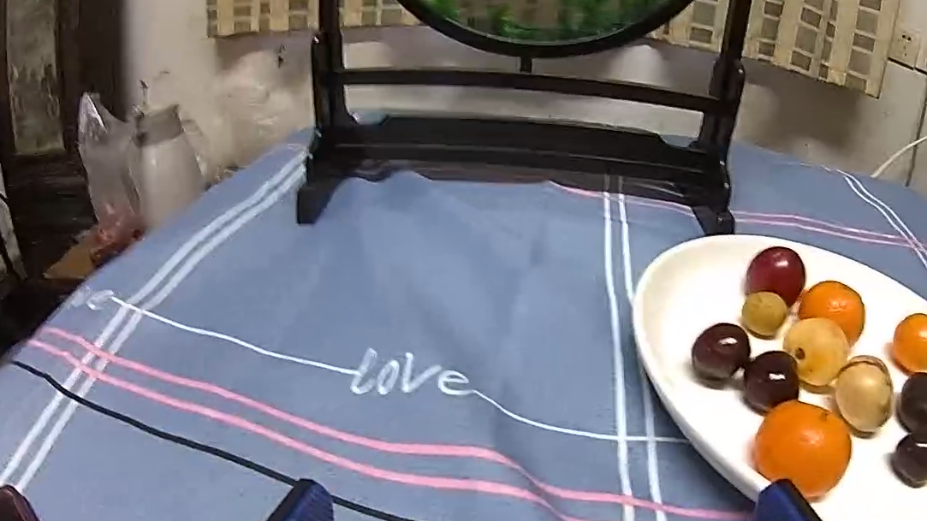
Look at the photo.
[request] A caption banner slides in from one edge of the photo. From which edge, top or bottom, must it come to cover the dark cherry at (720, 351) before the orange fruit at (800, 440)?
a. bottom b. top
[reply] b
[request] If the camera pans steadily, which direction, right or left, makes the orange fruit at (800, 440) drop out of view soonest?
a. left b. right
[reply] a
